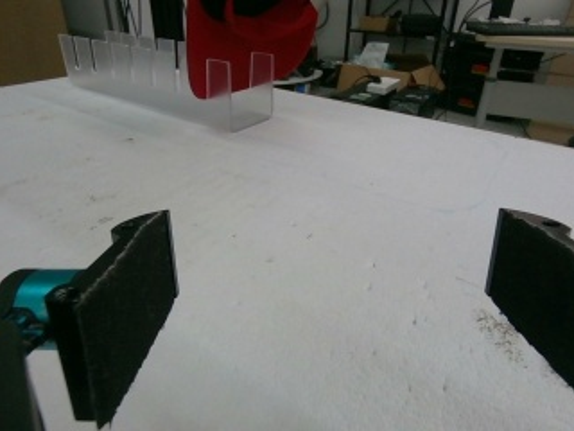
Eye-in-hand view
A string stretched from pixel [352, 124] to pixel [81, 234] would measure 11 in.
The z-distance from the camera to pixel [537, 171] is 13 in.
The distance from pixel [533, 318] to the cap at [246, 40] is 13 in.
For pixel [33, 106] versus the cap at [246, 40], the deeper object is pixel [33, 106].
Between pixel [81, 234] and pixel [533, 318], the one that comes first in depth is pixel [533, 318].
Of pixel [352, 124] and pixel [411, 160], the more remote from the camera is pixel [352, 124].
